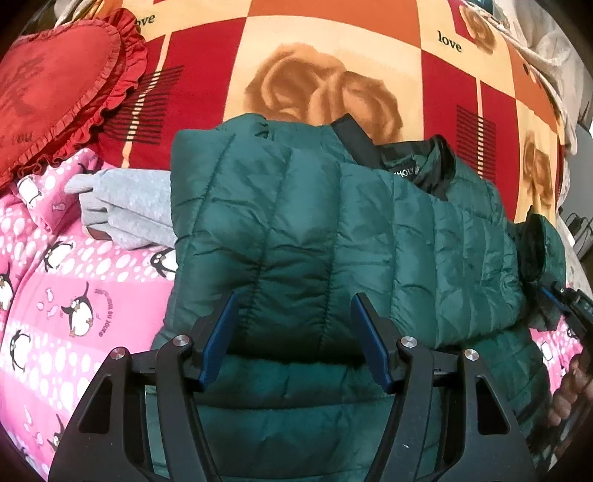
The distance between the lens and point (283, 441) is 9.4 cm.
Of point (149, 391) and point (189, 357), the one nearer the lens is point (189, 357).
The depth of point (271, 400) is 11.0 cm.
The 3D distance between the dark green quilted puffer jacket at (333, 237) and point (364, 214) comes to 3.3 cm.
